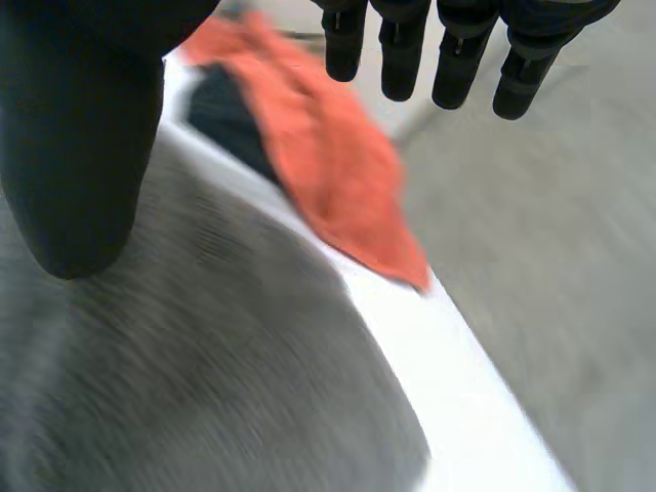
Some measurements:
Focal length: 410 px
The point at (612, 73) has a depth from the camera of 665 mm.
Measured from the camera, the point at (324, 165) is 459 mm away.
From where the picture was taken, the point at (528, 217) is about 682 mm away.
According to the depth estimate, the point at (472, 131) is 812 mm from the camera.
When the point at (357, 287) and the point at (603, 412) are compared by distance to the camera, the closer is the point at (357, 287).
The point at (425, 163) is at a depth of 863 mm.
